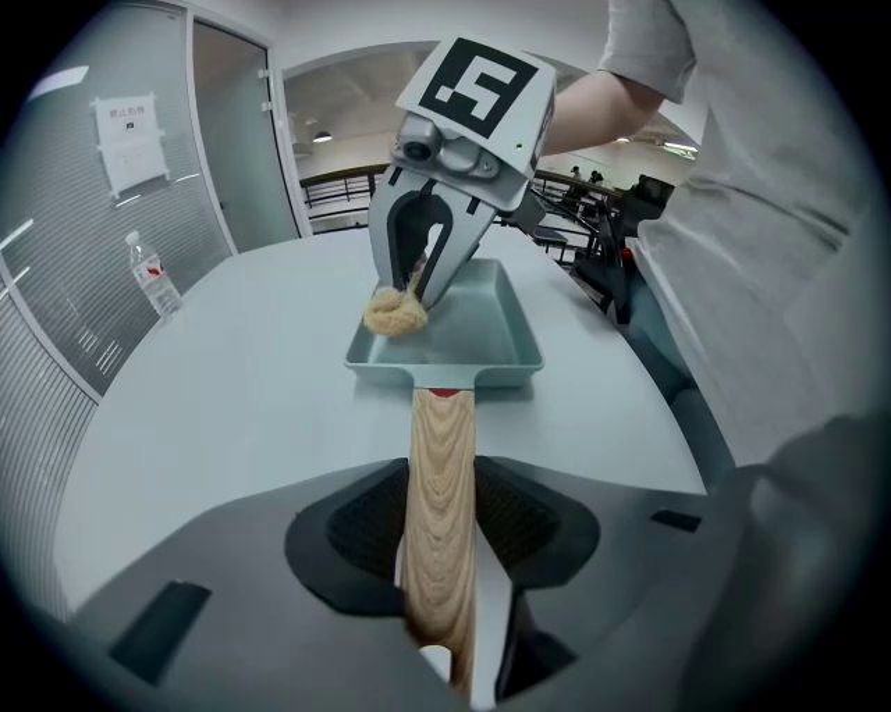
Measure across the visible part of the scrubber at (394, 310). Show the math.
Real size: about 4.5 cm
Edges: (363, 320), (420, 303)
Size in pixels = sqrt((420 - 363)^2 + (320 - 303)^2) = 59 px
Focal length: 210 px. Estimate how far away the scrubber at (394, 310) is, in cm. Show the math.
Distance = focal length * real size / size in pixels = 210 * 4.5 / 59 = 16.0 cm
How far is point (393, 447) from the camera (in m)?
0.153
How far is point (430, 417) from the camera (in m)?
0.113
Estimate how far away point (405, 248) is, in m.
0.168
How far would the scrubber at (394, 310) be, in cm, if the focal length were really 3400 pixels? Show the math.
Distance = focal length * real size / size in pixels = 3400 * 4.5 / 59 = 259.3 cm
